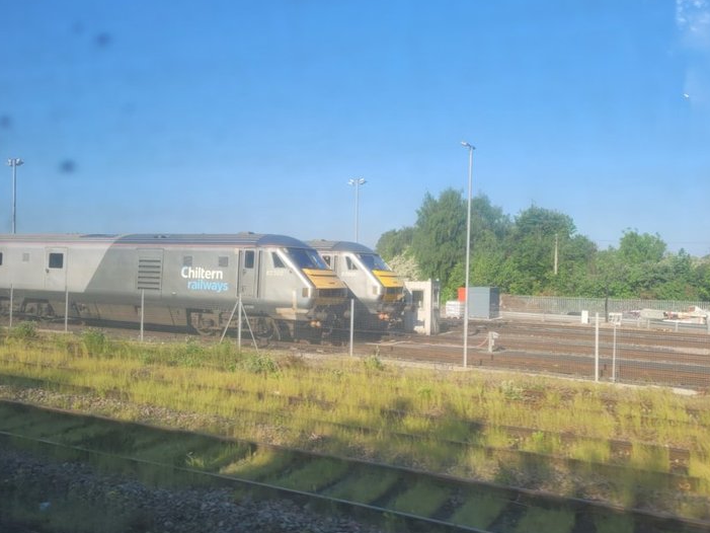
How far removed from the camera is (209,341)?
21.8m

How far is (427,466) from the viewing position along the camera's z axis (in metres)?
9.17

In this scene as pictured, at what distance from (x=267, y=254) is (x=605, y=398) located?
443 inches

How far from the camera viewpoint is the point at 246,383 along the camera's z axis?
14725 mm

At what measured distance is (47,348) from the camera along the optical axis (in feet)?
62.7

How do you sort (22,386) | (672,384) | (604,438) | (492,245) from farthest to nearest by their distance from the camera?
(492,245) > (672,384) > (22,386) > (604,438)

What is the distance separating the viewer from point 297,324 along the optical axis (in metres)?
22.1

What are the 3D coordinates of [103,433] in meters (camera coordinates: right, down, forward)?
(-3.67, 2.43, 10.23)

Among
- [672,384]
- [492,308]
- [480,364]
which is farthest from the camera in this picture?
[492,308]

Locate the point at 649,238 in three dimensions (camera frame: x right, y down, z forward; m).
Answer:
(30.35, -2.83, 74.26)

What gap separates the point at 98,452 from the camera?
8.85 metres

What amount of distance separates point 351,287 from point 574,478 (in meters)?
18.0

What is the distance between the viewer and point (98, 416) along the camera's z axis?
10.9m

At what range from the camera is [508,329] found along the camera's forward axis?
3202 cm

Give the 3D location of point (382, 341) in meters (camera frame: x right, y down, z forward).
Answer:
(0.88, 2.45, 23.05)

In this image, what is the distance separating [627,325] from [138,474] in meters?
33.3

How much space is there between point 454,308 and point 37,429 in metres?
28.2

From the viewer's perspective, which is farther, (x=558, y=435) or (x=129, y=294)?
(x=129, y=294)

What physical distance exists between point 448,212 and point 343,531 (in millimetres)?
62523

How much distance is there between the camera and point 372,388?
47.5ft

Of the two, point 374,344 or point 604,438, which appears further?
point 374,344

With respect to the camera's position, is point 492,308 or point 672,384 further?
point 492,308

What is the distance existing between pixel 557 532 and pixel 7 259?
25840mm
